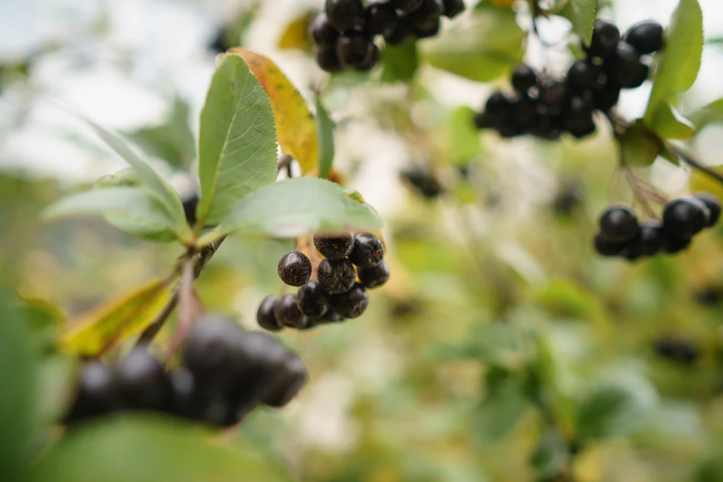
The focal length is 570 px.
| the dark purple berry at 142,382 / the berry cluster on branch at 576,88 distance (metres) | 0.139 |
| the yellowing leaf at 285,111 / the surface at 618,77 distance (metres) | 0.091 |
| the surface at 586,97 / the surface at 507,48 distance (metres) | 0.030 |
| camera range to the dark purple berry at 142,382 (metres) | 0.090 |
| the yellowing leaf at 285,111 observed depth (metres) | 0.141 |
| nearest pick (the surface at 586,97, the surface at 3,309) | surface at 3,309 |
